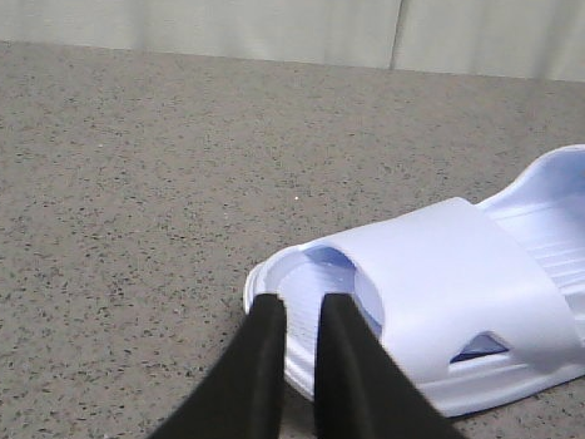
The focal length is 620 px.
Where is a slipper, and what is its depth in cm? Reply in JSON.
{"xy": [506, 296], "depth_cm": 25.0}
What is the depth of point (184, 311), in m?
0.295
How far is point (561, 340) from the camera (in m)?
0.254
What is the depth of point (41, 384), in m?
0.247
